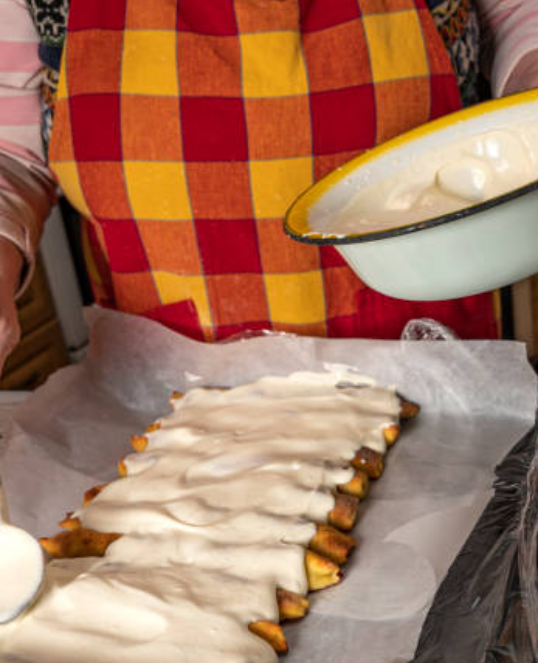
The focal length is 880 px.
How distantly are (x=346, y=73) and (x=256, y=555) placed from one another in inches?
25.7

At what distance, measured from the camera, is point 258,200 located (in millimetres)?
1244

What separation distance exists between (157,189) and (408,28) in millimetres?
405

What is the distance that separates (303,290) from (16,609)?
0.62m

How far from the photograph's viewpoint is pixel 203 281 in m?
1.31

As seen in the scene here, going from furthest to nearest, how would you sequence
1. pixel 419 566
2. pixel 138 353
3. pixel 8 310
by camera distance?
pixel 138 353, pixel 8 310, pixel 419 566

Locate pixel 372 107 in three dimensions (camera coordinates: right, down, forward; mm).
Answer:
(140, -301, 1201)

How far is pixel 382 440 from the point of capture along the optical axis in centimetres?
112

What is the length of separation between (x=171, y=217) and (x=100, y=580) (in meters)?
0.57

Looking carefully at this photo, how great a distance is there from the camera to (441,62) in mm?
1202

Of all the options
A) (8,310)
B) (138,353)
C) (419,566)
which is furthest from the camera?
(138,353)

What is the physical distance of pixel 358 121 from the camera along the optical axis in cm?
120

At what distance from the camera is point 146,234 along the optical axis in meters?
1.29

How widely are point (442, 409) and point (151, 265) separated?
1.56ft

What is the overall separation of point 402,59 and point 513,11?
220 millimetres

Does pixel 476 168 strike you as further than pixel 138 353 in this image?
No

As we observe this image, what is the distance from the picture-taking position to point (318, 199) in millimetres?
1005

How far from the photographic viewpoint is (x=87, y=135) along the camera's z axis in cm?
125

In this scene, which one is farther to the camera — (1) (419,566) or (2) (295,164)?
(2) (295,164)

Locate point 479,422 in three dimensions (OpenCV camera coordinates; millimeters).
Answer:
(277, 119, 1147)

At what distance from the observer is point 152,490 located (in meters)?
1.07

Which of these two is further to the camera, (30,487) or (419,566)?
(30,487)

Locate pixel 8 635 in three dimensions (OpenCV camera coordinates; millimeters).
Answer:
(-249, 292, 840)
